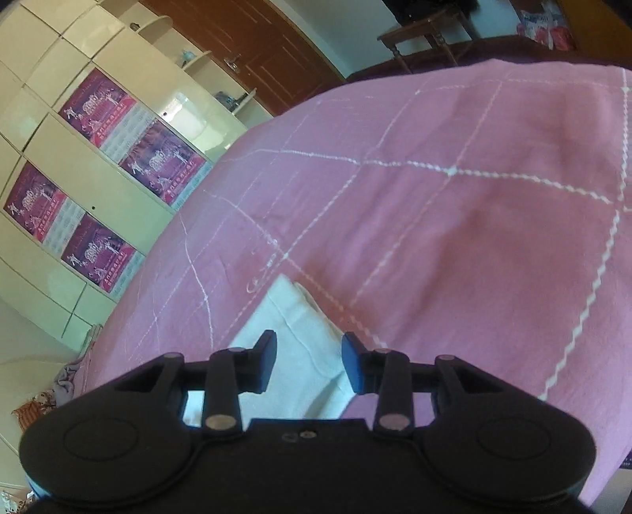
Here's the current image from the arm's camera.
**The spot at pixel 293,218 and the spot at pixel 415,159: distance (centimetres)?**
17.9cm.

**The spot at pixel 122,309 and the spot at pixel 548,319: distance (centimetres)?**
126.6cm.

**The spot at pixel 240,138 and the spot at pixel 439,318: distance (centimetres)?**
123.4cm.

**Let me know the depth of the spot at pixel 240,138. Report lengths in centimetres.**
117.6cm.

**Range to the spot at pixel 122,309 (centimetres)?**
101.0cm.

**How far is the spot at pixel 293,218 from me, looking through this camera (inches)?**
15.2in.

